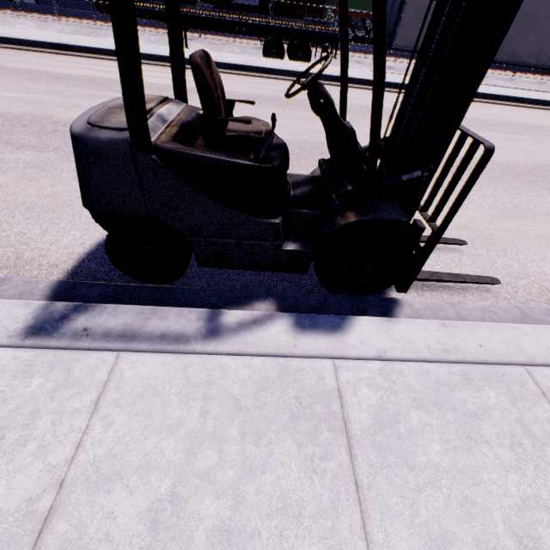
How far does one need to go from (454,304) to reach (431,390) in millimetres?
1114

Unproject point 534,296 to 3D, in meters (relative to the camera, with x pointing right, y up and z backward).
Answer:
(2.52, -0.21, -2.68)

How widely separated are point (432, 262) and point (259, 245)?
2.00 metres

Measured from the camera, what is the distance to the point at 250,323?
5.83 ft

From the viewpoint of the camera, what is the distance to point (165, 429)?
132cm

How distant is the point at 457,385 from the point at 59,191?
4.28 meters

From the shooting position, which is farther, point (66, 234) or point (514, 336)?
point (66, 234)

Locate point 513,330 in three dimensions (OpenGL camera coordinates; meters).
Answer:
(1.69, -0.39, -1.95)

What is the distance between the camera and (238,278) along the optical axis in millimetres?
2477

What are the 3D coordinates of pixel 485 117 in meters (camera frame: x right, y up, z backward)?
(6.68, 5.00, -8.71)

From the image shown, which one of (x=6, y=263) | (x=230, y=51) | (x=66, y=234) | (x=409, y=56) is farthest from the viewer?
(x=409, y=56)

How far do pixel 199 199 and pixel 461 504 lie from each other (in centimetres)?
209

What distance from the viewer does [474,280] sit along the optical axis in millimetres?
2627

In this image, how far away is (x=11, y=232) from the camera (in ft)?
8.62

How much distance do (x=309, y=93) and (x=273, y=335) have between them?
1605 mm

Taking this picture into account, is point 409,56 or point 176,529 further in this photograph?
point 409,56

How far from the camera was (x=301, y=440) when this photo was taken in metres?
1.34

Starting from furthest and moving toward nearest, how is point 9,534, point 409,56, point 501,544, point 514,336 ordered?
1. point 409,56
2. point 514,336
3. point 501,544
4. point 9,534

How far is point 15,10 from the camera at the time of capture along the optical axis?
16.6 meters

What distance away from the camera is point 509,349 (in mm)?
1828

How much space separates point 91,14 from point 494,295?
97.3 ft

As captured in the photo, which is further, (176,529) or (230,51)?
(230,51)

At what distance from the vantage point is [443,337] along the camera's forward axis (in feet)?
6.06
